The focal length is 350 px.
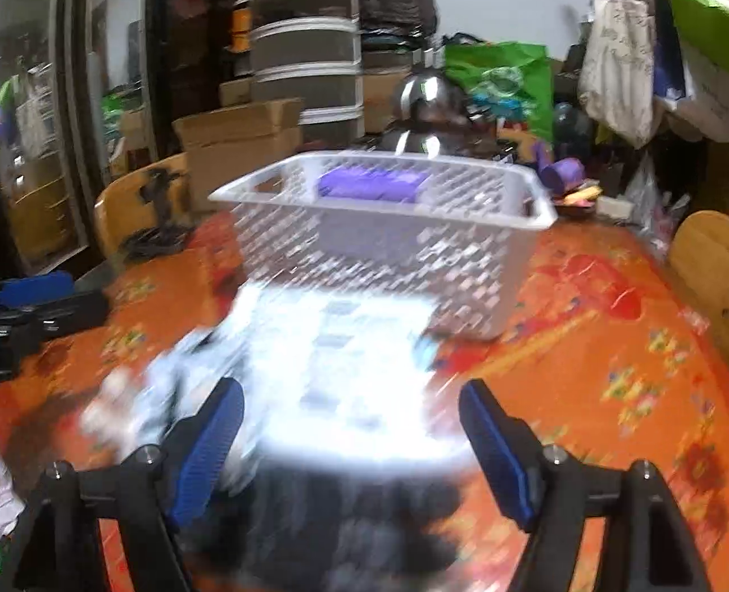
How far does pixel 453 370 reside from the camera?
276mm

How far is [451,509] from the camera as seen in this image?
0.543 ft

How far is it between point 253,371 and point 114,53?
9.059ft

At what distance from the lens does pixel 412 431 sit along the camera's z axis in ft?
0.63

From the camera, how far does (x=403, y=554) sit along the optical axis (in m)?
0.14

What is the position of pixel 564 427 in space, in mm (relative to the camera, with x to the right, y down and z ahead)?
(151, 99, 217)

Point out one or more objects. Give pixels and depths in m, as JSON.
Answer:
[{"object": "white printed sheet", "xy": [349, 347], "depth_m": 0.229}]

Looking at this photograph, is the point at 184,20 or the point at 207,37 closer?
the point at 184,20

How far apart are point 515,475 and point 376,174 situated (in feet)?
1.19

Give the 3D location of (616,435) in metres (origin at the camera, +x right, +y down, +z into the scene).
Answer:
(0.196, 0.109, 0.201)

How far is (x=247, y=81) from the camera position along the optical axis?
1008 mm

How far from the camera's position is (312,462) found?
0.598ft

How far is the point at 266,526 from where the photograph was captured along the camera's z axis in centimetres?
15.5

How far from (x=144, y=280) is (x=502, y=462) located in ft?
1.59

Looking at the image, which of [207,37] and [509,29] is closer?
[207,37]

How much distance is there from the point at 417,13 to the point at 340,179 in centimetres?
91.9

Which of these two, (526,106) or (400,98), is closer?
(400,98)

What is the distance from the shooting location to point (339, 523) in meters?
0.16
